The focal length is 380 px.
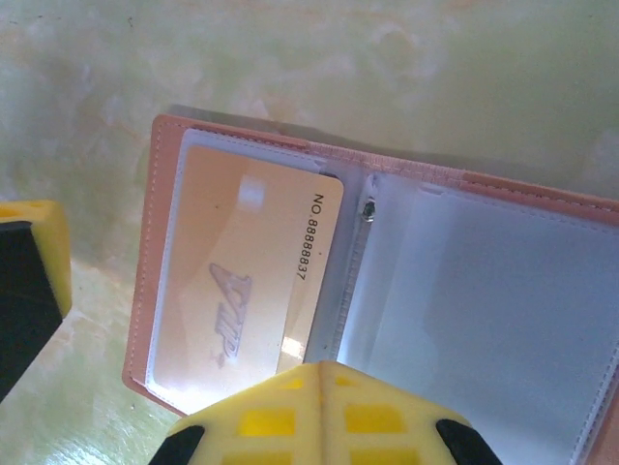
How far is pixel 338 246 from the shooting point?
109mm

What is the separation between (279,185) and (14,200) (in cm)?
13.9

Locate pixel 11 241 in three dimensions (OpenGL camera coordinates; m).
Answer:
(-0.078, -0.002, -0.097)

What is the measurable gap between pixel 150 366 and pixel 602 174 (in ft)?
0.509

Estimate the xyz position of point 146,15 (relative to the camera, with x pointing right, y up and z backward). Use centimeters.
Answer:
(-6.0, 7.8, -13.4)

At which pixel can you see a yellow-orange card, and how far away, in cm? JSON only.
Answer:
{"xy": [242, 281], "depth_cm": 12.1}

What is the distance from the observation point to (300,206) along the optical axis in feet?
0.366

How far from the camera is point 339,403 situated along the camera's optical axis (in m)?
0.071

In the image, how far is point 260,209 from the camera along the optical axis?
117mm

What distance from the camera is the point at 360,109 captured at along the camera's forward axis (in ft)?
0.355

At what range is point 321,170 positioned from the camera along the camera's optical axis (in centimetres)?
11.0

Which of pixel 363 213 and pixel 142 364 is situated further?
pixel 142 364

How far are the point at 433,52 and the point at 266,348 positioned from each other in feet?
0.323

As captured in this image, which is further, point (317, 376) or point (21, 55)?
point (21, 55)

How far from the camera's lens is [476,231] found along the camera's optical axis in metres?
0.098

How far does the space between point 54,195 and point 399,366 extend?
0.156m

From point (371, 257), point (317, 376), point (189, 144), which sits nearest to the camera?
point (317, 376)

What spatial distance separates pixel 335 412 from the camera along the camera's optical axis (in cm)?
6.8
